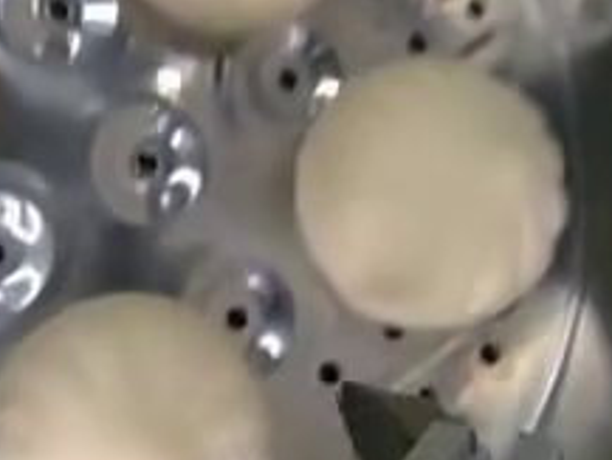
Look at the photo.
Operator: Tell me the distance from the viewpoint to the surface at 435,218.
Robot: 239 mm or so.
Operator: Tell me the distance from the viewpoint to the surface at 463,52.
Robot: 292 mm or so.
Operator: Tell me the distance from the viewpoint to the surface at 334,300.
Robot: 275 mm or so.
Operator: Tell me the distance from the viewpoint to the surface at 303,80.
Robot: 277 mm or so.
